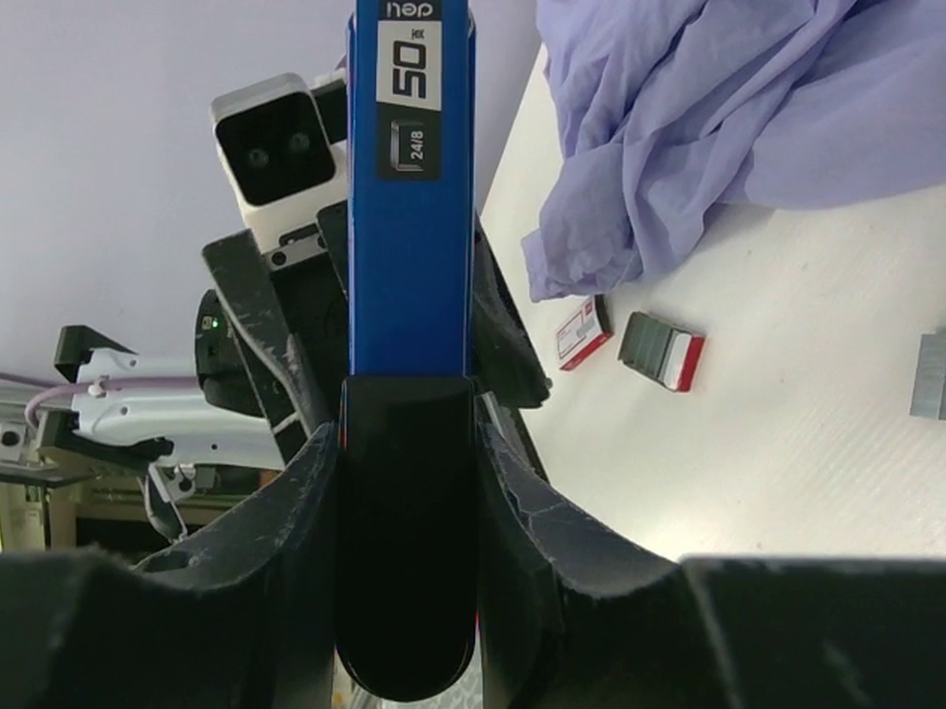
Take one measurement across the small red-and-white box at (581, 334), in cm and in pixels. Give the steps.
True span ≈ 6.0 cm
Edges: (559, 357), (607, 309)
Span in pixels = √((607 - 559)² + (357 - 309)²) = 68 px
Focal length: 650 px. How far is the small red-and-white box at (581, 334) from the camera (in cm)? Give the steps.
Distance = focal length · true span / span in pixels = 650 · 6.0 / 68 = 57.4 cm
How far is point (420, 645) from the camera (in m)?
0.123
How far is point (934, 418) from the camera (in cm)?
27.7
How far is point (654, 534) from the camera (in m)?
0.440
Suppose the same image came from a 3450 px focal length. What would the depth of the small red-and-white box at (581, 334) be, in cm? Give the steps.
Distance = focal length · true span / span in pixels = 3450 · 6.0 / 68 = 304.4 cm
